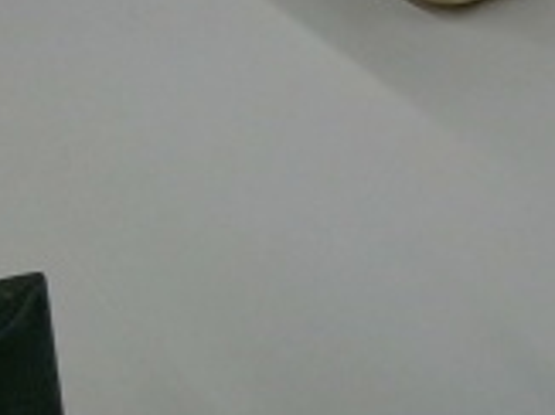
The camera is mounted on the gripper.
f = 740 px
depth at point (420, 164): 24.3 cm
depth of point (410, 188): 23.5 cm
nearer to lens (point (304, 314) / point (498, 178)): point (304, 314)
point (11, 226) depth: 22.4 cm
